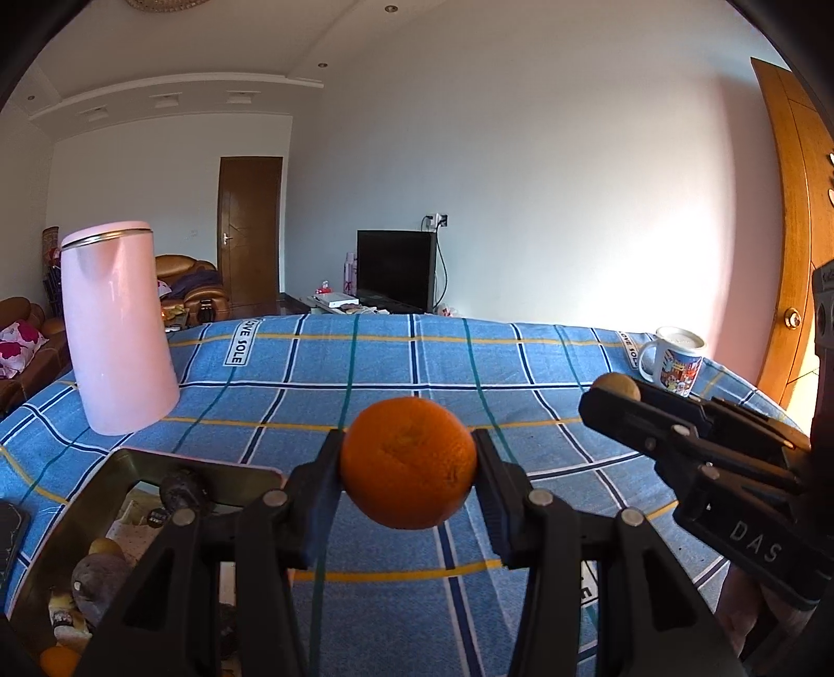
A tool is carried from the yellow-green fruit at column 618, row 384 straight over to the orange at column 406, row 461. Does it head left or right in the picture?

left

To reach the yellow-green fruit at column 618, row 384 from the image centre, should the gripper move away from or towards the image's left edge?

away from

